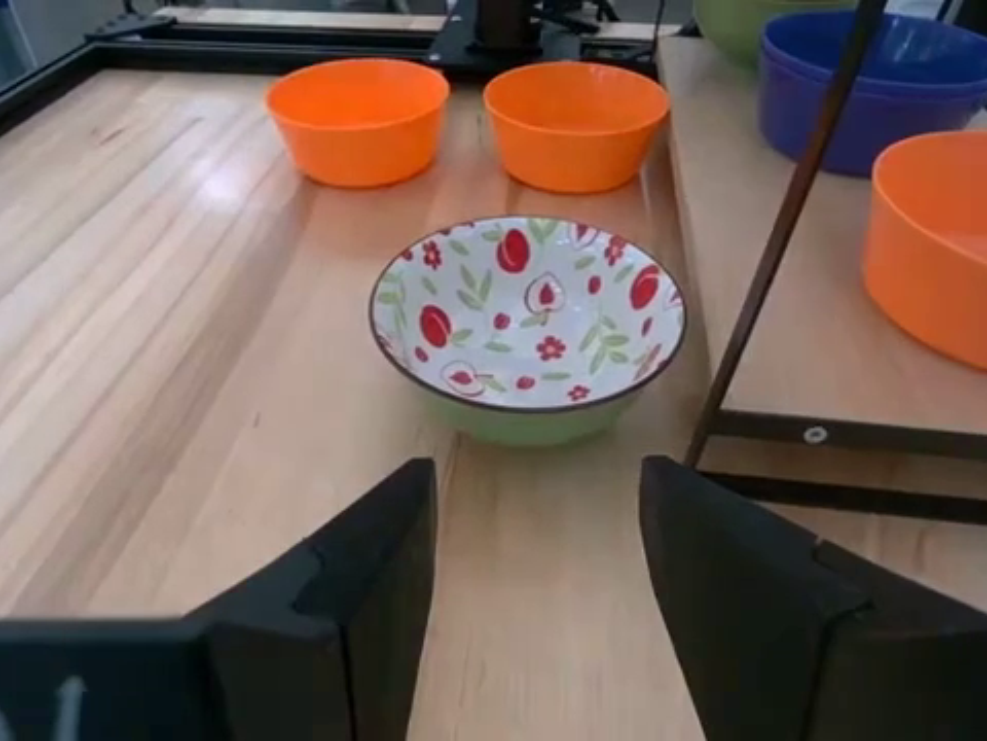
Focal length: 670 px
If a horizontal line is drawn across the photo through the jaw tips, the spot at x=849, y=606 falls below it.
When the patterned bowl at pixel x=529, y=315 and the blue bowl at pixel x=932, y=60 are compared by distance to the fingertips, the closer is the patterned bowl.
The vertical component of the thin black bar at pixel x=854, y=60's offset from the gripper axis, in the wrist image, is 2.8 in up.
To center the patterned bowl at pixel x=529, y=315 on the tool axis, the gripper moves 0.4 in right and 0.9 in down.
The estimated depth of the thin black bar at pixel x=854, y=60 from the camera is 5.8 in.
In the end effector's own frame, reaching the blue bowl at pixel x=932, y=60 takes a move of 9.4 in right, 3.8 in up and 12.1 in forward.
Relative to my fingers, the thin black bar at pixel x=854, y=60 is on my right.
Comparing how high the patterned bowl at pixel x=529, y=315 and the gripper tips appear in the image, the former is higher.
